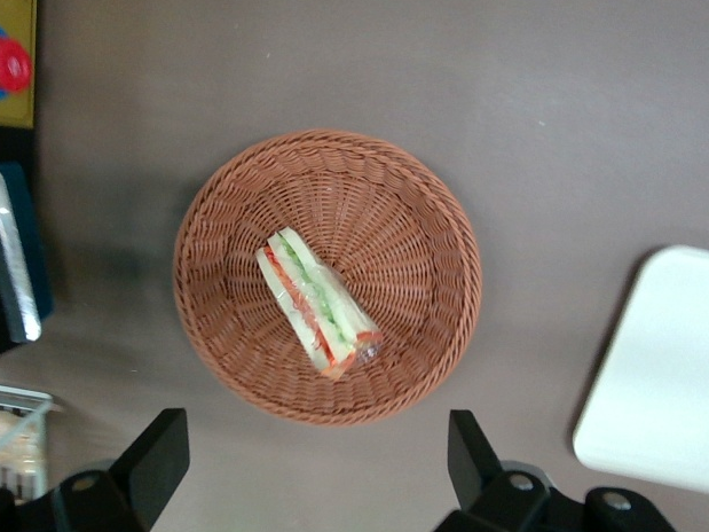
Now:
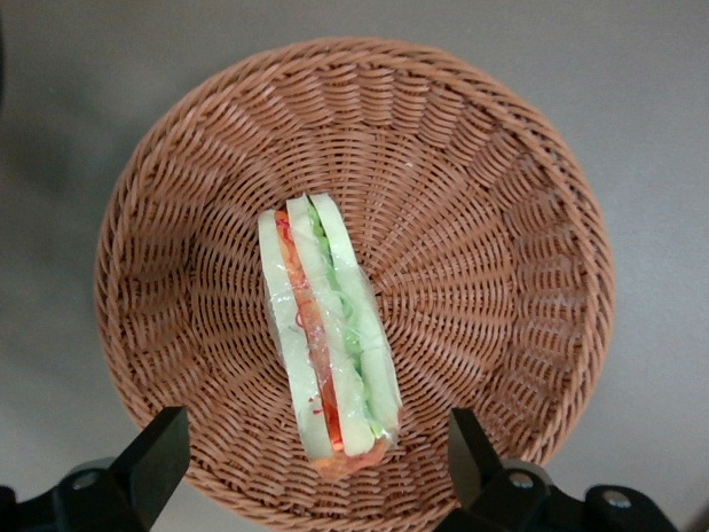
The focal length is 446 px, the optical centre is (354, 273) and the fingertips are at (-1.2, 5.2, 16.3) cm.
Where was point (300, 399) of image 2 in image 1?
[307, 345]
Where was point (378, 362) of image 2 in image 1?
[340, 312]
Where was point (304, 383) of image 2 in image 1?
[306, 336]
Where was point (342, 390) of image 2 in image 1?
[326, 333]
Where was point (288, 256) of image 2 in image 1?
[278, 272]
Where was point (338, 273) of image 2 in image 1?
[307, 272]
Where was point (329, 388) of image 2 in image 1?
[320, 334]
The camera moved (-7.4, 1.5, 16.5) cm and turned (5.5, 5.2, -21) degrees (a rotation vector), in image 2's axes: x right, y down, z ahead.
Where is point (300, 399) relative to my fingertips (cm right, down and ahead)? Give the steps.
In image 1: (307, 345)
Lens distortion: small
Without the rotation = (307, 345) rotated by (-5.5, -5.2, 21) degrees = (234, 360)
Disparity in x = 234 − 300 = -66 px
Pixels from centre = 234 − 354 = -120 px
Depth = (focal length × move right − pixels from centre × move ahead) / disparity = (446 × (-7.4) − (-120) × 16.5) / (-66) = (-3300.4 − (-1980)) / (-66) = -1320.4 / (-66) = 20.0 cm
Right of the camera = (x − centre x) × depth / focal length = (300 − 354) × 20.0 / 446 = -2.4 cm
Down from the camera = (y − centre y) × depth / focal length = (399 − 273) × 20.0 / 446 = 5.7 cm
Offset = (right, down, depth) − fingertips = (-2.4, 5.7, 20.0) − (-1.2, 5.2, 16.3) = (-1.2, 0.5, 3.7) cm
Would the fingertips close on that exact spot? no
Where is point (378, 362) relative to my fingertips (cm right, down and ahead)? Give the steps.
In image 1: (340, 312)
Lens distortion: small
Without the rotation = (340, 312) rotated by (-5.5, -5.2, 21) degrees = (278, 340)
Disparity in x = 278 − 378 = -100 px
Pixels from centre = 278 − 354 = -76 px
Depth = (focal length × move right − pixels from centre × move ahead) / disparity = (446 × (-7.4) − (-76) × 16.5) / (-100) = (-3300.4 − (-1254)) / (-100) = -2046.4 / (-100) = 20.5 cm
Right of the camera = (x − centre x) × depth / focal length = (378 − 354) × 20.5 / 446 = 1.1 cm
Down from the camera = (y − centre y) × depth / focal length = (362 − 273) × 20.5 / 446 = 4.1 cm
Offset = (right, down, depth) − fingertips = (1.1, 4.1, 20.5) − (-1.2, 5.2, 16.3) = (2.3, -1.1, 4.2) cm
Would the fingertips close on that exact spot? no
